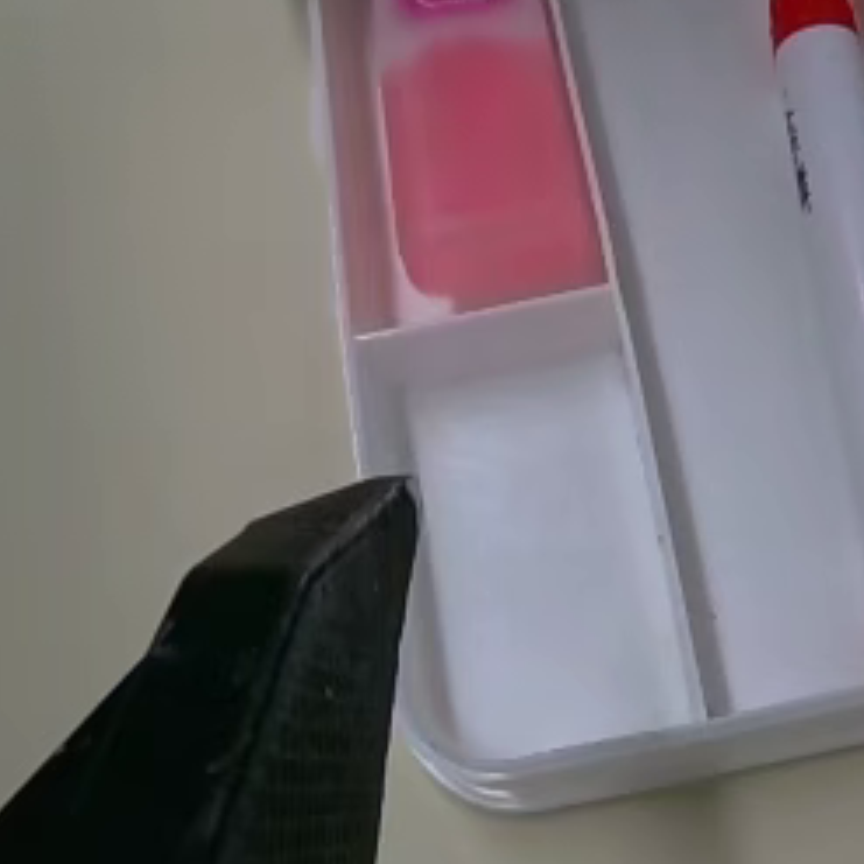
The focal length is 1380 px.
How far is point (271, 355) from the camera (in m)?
0.21
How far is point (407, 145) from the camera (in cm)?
21.8
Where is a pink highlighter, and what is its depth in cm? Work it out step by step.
Position in the image: (473, 103)
Endpoints: (374, 46), (551, 29)
Span in pixels = sqrt((551 - 374)^2 + (46 - 29)^2) = 178 px
Physical span: about 3.0 cm
Distance = focal length * physical span / span in pixels = 1380 * 3.0 / 178 = 23.3 cm
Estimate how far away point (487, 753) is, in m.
0.18
